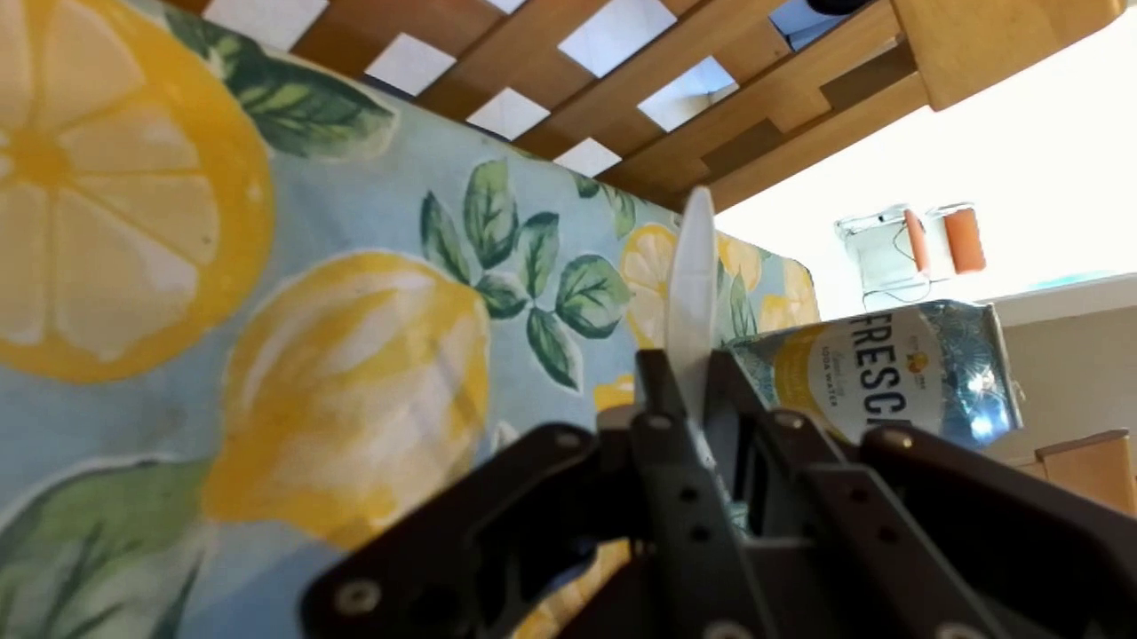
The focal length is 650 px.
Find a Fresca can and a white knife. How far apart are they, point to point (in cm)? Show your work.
Fresca can: pixel (866, 372), depth ≈ 27.7 cm
White knife: pixel (692, 283), depth ≈ 16.1 cm
Gap across the image ≈ 10.0 cm
Depth gap = 27.7 - 16.1 = 11.6 cm
Distance = √(gap across the image² + depth gap²) = √(10.0² + 11.6²) = 15.3 cm
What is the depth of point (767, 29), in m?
0.273
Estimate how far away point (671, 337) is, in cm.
16.3
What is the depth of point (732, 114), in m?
0.314
